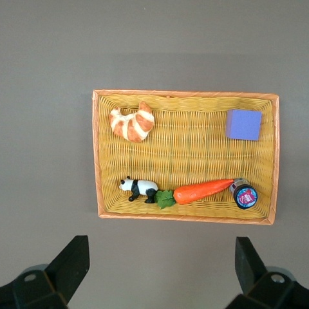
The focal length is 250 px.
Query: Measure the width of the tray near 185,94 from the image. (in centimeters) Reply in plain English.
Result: The true width of the tray near 185,94 is 28.0cm.
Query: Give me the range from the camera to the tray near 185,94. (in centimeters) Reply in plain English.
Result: In camera coordinates, the tray near 185,94 has a depth of 52.4cm.
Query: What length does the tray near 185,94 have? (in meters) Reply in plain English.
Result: At full length, the tray near 185,94 measures close to 0.401m.
